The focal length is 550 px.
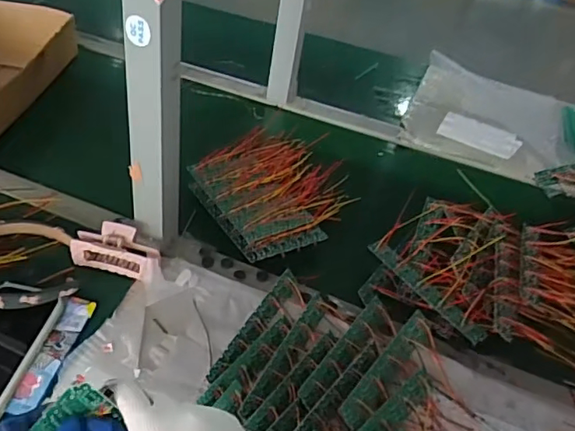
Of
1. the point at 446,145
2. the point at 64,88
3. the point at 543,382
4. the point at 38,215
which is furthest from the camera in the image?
the point at 64,88

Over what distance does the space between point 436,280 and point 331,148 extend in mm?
339

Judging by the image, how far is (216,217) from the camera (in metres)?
0.73

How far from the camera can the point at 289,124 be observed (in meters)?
0.96

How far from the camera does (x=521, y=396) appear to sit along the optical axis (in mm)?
599

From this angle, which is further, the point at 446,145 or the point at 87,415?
the point at 446,145

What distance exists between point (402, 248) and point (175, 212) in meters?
0.29

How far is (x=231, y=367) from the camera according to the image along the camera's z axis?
0.56 m

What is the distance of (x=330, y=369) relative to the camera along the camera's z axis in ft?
1.86

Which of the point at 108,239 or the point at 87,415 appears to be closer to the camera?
the point at 87,415

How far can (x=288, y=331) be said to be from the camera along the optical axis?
599 mm

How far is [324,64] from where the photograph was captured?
44.07 inches

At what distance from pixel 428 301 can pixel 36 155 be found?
687 mm

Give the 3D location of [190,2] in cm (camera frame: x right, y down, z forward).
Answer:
(-22.5, -48.7, 126.4)

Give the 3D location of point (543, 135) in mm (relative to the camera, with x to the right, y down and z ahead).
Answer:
(437, -136, 977)

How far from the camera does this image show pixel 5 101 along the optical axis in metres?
0.80

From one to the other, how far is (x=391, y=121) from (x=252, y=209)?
40.0cm

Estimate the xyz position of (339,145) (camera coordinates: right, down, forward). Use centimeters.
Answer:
(8.7, -11.9, 94.5)

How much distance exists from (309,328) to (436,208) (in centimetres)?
27.5

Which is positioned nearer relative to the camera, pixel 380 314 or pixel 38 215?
pixel 380 314

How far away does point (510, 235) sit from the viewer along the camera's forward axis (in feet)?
2.49

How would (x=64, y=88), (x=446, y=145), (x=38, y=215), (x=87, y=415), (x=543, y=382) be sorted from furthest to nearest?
(x=64, y=88), (x=446, y=145), (x=38, y=215), (x=543, y=382), (x=87, y=415)

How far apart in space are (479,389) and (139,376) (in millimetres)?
358
